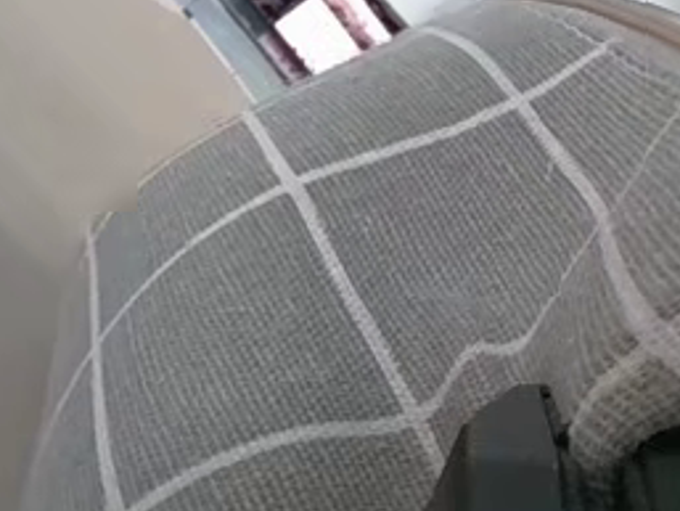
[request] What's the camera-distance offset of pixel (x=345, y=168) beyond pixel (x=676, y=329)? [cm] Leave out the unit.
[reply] 8.2
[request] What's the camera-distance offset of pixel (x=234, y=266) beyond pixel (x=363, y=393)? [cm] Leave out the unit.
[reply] 2.6
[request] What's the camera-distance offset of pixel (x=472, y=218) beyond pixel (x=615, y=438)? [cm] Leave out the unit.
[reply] 6.4
